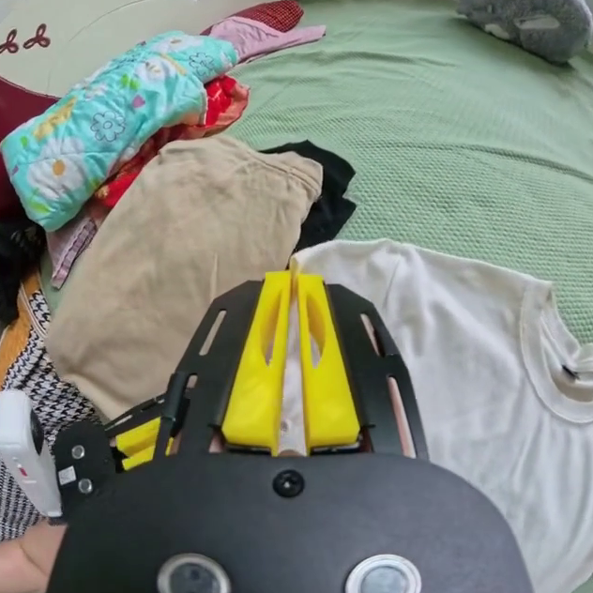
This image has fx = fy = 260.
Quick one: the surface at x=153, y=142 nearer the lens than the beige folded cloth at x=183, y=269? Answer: Nope
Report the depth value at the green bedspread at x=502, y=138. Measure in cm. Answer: ~27 centimeters
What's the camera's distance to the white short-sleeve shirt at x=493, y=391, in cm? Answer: ~19 centimeters
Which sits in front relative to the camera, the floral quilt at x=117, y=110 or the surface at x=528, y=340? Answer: The surface at x=528, y=340
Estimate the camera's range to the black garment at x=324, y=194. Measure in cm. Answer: ~26 centimeters
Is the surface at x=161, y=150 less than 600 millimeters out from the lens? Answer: Yep
